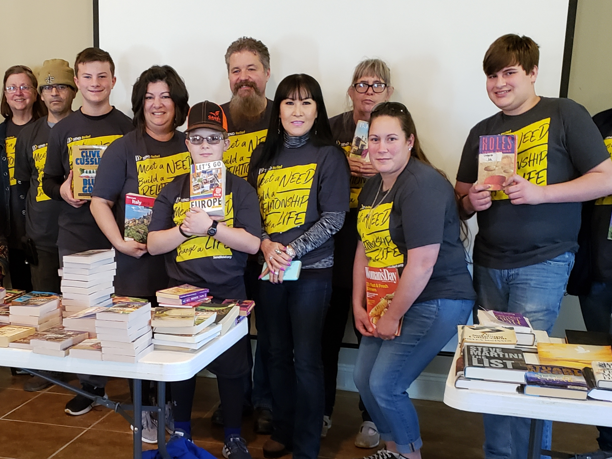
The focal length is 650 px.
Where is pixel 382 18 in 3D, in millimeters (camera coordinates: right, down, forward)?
(377, -1053, 3303)

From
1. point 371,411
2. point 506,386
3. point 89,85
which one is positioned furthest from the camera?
point 89,85

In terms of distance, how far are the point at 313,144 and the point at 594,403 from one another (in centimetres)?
142

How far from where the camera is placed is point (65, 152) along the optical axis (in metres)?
2.95

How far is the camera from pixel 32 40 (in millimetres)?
3888

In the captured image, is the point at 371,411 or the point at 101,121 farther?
the point at 101,121

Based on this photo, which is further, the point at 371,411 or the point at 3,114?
the point at 3,114

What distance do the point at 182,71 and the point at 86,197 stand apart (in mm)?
1079

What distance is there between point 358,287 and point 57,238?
1.64m

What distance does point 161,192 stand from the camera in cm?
248

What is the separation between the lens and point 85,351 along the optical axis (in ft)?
6.02

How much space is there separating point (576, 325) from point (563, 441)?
0.65 metres

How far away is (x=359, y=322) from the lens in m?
2.51

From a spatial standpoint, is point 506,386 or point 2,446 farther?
point 2,446

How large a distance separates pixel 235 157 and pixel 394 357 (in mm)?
1197

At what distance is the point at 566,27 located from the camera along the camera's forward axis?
315 cm

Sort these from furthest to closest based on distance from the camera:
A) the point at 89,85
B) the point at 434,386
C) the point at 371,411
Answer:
the point at 434,386 > the point at 89,85 > the point at 371,411

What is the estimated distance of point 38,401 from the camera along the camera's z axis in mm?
3333

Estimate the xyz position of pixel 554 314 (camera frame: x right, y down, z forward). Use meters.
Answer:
(0.88, 0.30, 2.39)

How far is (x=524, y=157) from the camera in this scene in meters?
2.40

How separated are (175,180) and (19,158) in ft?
4.33

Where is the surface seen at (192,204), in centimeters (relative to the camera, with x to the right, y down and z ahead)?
(-41, -9, 230)

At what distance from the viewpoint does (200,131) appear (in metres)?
2.37
